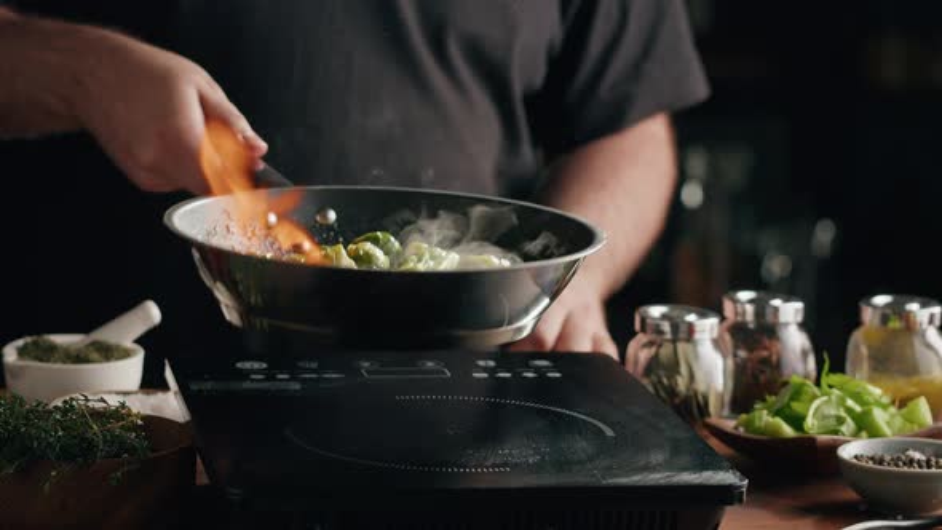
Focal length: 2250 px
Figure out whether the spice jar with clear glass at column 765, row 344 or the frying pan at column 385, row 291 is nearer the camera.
The frying pan, by the look of it.

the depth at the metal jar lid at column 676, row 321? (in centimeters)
Its depth is about 166cm.

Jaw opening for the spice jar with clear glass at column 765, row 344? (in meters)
Around 0.07m, I'd say.

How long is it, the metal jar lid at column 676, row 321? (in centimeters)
6cm, roughly.

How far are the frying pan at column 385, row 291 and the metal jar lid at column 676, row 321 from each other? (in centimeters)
Straight line: 44cm.

